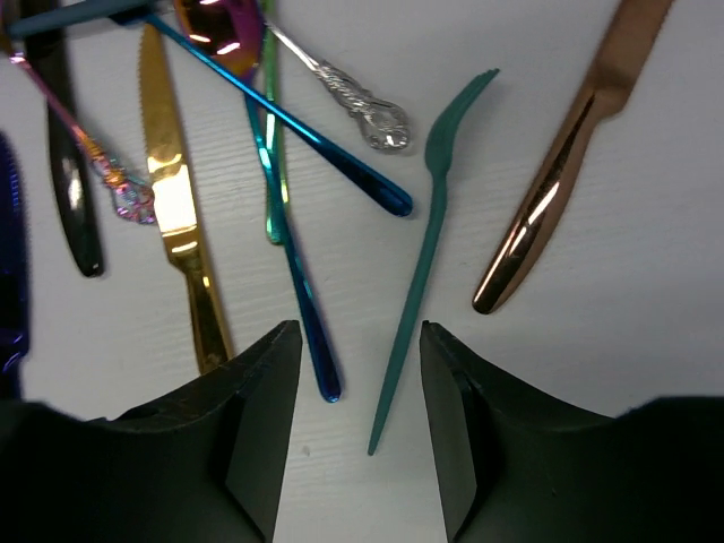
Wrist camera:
(1) Which is nearer in depth, the black utensil at pixel column 68, row 191 or the copper utensil at pixel column 566, row 181?
A. the black utensil B. the copper utensil
Solution: B
(2) Check whether the distance from the camera to the blue handle at pixel column 303, row 293 is below 10 centimetres.
A. No B. Yes
Solution: A
(3) What distance is the teal fork at pixel column 423, row 261 from the camera at?
A. 32.5 centimetres B. 19.8 centimetres
Solution: B
(4) I'm wondering how far the black utensil at pixel column 68, row 191 is from the spot at column 29, row 74.
A. 11.1 centimetres B. 5.7 centimetres
Solution: B
(5) How far would I have to move to get from the silver ornate handle at pixel column 351, row 102 to the spot at column 586, row 39 in a straight line?
A. 2.0 centimetres B. 3.4 centimetres C. 10.2 centimetres D. 5.9 centimetres
Solution: C
(6) Taking depth into account, what's the distance between the gold knife at pixel column 175, row 214 and the iridescent pink spoon at pixel column 221, row 29?
A. 8.4 centimetres B. 4.8 centimetres
Solution: A
(7) I want to know how far the teal fork at pixel column 423, row 261 is from the blue handle at pixel column 303, row 293.
A. 1.5 centimetres B. 5.6 centimetres C. 2.9 centimetres D. 10.8 centimetres
Solution: B
(8) What's the distance to the silver ornate handle at pixel column 351, row 102 from the camera position?
A. 6.4 centimetres B. 11.2 centimetres C. 19.7 centimetres D. 3.7 centimetres
Solution: C
